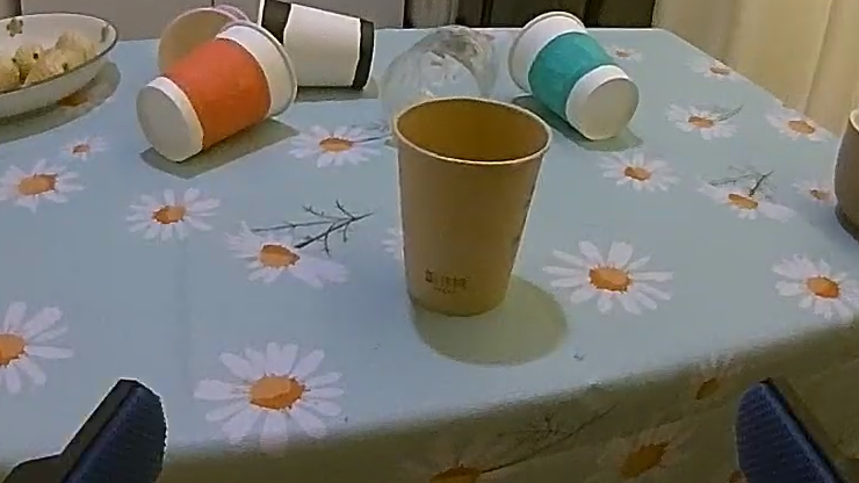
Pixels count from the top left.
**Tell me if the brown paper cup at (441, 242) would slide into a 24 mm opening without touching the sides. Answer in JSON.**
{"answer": false}

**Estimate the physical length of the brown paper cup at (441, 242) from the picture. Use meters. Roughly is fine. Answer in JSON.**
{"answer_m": 0.10}

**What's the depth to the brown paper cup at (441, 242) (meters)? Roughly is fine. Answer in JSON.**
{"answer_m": 0.31}

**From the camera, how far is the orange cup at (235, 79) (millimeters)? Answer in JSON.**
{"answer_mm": 441}

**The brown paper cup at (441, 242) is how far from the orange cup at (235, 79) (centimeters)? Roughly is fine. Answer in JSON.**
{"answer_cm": 21}

